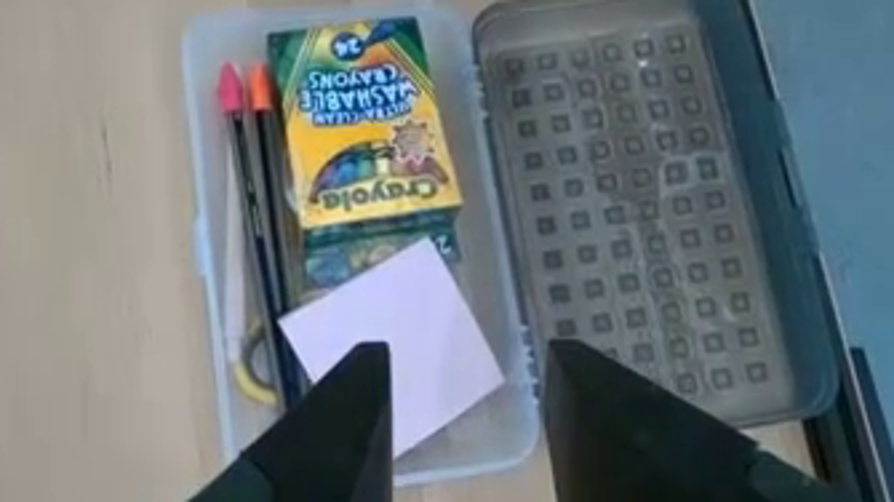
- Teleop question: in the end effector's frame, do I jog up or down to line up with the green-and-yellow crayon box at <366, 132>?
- The gripper should go down.
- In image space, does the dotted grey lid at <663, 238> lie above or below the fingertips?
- The dotted grey lid at <663, 238> appears above the fingertips in the photo.
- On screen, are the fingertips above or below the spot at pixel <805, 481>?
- In the photo, the fingertips are above the spot at pixel <805, 481>.
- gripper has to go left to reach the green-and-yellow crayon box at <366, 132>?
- Yes.
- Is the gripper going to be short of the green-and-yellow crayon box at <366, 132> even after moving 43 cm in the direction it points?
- No.
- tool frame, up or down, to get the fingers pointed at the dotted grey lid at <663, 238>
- It's down.
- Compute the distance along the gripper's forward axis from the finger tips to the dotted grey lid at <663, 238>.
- Roughly 11.9 in.
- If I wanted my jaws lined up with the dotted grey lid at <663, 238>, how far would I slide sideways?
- It comes to 4.9 in to the right.
